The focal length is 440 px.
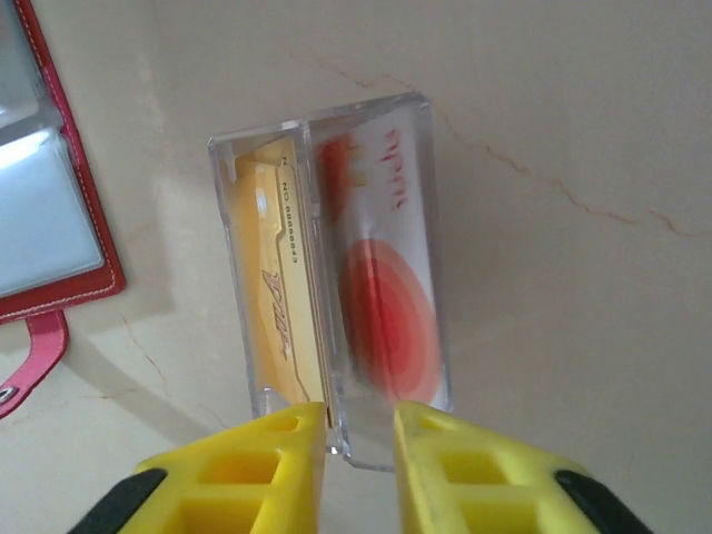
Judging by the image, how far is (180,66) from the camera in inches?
6.86

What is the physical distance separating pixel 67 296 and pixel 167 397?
0.213 ft

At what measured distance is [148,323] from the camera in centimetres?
19.9

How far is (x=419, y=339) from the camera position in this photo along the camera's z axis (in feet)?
0.401

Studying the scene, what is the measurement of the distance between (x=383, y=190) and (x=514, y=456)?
0.073 metres

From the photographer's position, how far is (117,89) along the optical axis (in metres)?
0.181

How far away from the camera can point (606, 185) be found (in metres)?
0.156

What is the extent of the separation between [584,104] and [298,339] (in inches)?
5.07

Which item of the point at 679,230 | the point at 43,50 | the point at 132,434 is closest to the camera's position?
the point at 679,230

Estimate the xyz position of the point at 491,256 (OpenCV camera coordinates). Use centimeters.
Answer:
(5.3, -0.4, 16.8)

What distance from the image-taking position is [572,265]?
0.163 metres

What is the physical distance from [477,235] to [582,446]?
9.7cm

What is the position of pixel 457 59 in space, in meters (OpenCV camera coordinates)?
(0.037, -0.075, 0.157)

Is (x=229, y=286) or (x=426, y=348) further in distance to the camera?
(x=229, y=286)

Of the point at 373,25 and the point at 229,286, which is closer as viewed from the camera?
the point at 373,25

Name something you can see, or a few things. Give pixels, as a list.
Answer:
- clear box (412,124)

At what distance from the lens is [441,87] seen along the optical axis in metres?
0.159

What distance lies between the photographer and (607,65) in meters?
0.149
